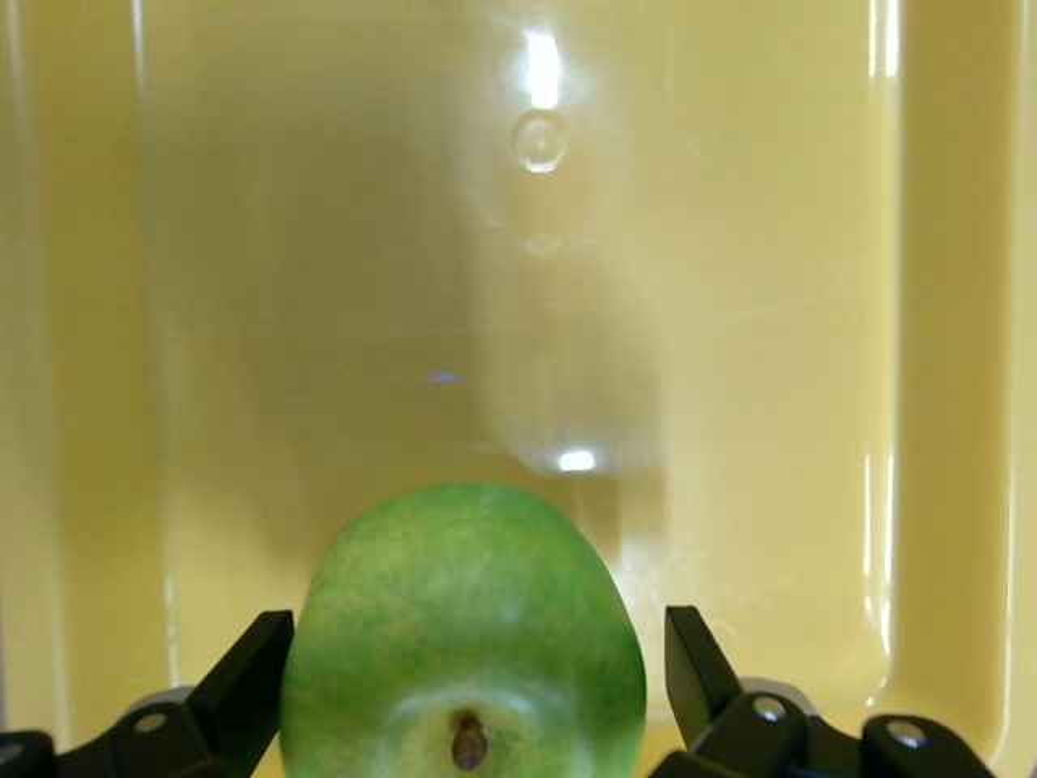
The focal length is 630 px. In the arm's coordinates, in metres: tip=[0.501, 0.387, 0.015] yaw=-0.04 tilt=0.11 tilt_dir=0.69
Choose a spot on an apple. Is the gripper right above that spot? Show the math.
Apple: pixel (462, 639)
Where the gripper would land: (480, 619)
Error right in the picture: about -0.005 m
Error up in the picture: about 0.017 m, ignoring height (the point only appears below the landing spot because of the viewpoint)
Picture right, in the arm's axes = (cos(yaw), sin(yaw)) = (cos(-0.04), sin(-0.04)) = (0.999, -0.040)
Picture up, in the arm's axes = (-sin(yaw), cos(yaw)) = (0.040, 0.999)
Move = error right * picture right + error up * picture up = -0.005 * (0.999, -0.040) + 0.017 * (0.040, 0.999) = (-0.004, 0.017) m
New position = tip + move = (0.501, 0.387) + (-0.004, 0.017) = (0.497, 0.404) m
Length of the move = sqrt((-0.004)^2 + 0.017^2) = 0.017 m
Lined up (within 0.02 m)? 0.017 < 0.02, so yes
